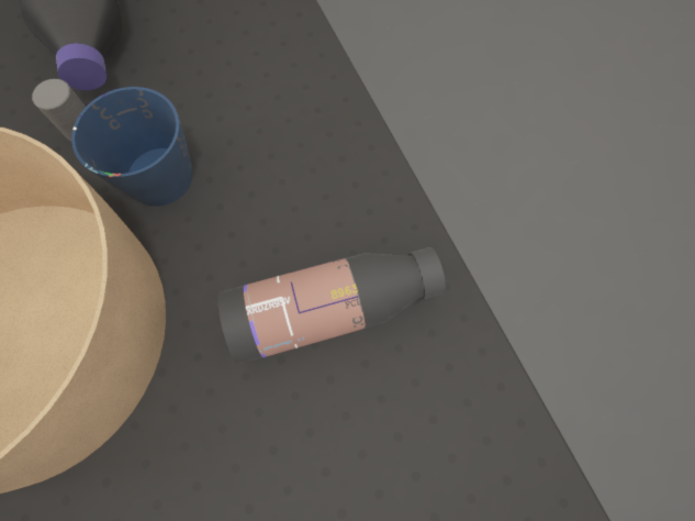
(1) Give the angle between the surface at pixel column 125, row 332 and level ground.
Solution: Around 88 deg
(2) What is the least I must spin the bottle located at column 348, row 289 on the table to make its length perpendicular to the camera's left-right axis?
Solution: Around 76 deg
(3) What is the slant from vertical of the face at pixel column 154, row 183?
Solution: Around 9 deg
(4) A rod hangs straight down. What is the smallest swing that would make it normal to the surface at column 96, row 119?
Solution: Around 82 deg
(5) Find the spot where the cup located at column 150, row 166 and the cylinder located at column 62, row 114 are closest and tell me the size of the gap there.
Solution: Around 3.4 cm
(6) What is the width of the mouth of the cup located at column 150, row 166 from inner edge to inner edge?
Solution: Around 6.1 cm
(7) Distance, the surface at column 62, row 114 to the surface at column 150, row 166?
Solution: Around 9.9 cm
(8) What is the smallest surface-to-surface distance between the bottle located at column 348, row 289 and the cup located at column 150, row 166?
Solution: Around 8.2 cm
